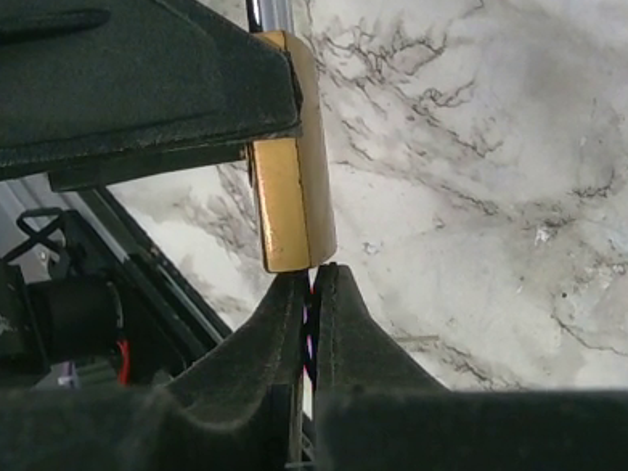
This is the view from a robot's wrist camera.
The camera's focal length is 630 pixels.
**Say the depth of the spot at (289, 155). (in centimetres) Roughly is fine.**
Roughly 12 cm

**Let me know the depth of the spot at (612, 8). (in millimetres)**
Roughly 244 mm

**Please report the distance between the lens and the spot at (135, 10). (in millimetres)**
Roughly 108 mm

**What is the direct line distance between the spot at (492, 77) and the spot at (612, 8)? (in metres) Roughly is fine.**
Roughly 0.06 m

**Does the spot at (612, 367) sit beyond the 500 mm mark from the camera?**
No

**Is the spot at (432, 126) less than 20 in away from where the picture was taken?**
Yes

